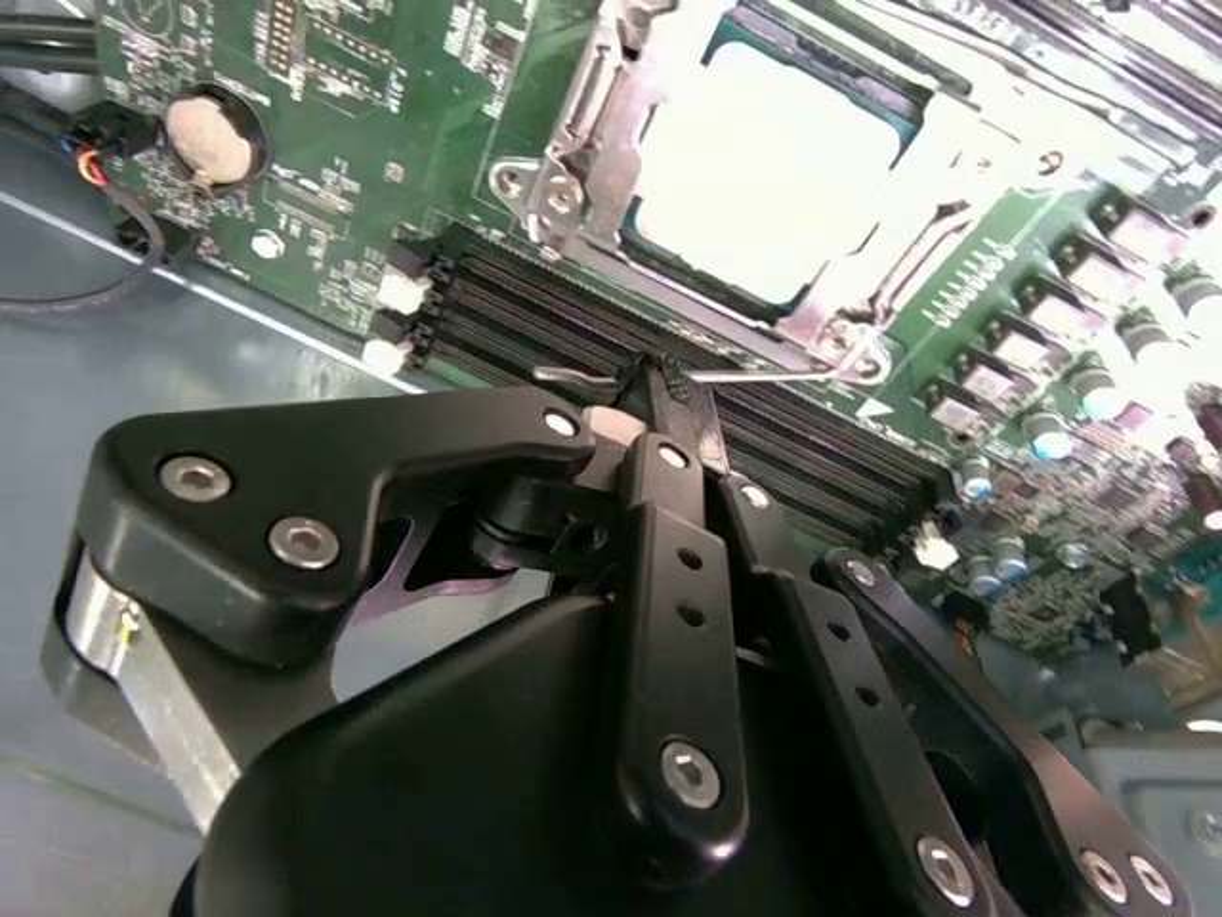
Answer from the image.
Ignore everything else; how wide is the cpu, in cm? 4.8
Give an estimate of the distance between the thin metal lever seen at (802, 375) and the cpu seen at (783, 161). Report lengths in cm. 5.1
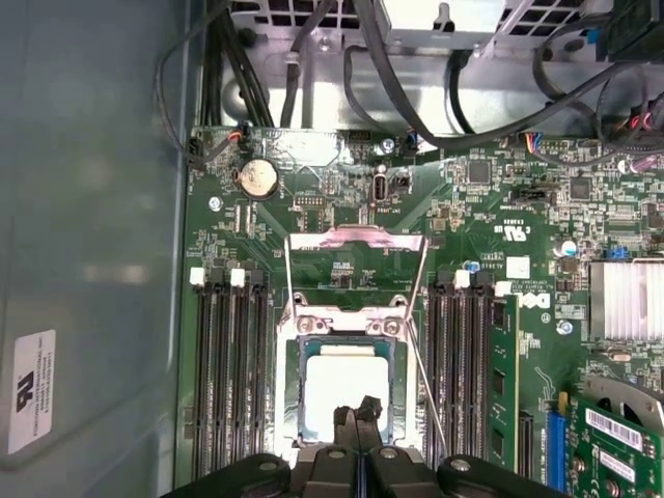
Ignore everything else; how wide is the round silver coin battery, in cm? 2.1
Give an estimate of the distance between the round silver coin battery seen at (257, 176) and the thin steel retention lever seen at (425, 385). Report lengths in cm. 14.5
